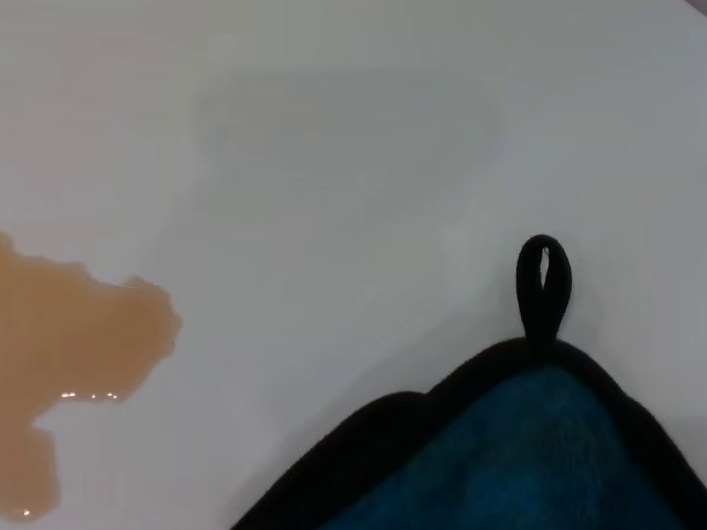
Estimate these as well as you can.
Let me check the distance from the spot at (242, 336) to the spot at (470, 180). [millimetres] Approx. 103 millimetres
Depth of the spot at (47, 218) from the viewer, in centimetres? Approx. 24.1 centimetres
